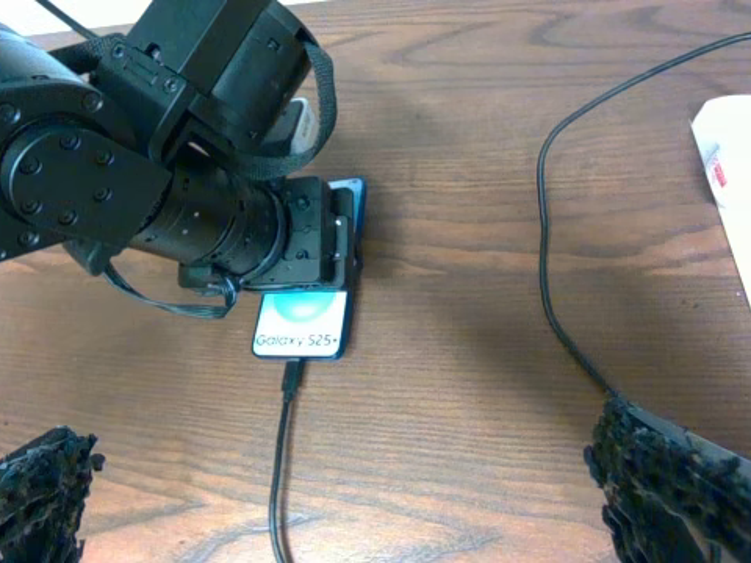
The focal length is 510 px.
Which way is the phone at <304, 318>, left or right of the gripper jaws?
left

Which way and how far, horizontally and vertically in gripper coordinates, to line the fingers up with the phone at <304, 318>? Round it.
left 2 centimetres; down 12 centimetres

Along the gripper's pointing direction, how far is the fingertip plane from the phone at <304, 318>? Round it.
27 centimetres

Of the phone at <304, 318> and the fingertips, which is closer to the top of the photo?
the phone at <304, 318>

